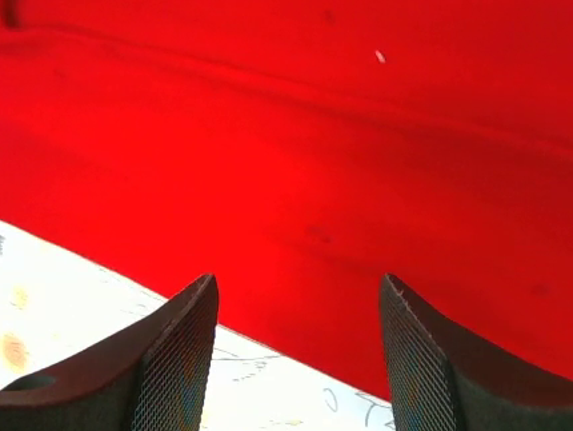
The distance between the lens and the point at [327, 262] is 22 centimetres.
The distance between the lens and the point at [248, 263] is 23 centimetres.
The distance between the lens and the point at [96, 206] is 27 centimetres.
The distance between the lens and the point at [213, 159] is 23 centimetres.
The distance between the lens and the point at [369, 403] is 22 centimetres.
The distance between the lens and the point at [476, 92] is 18 centimetres.
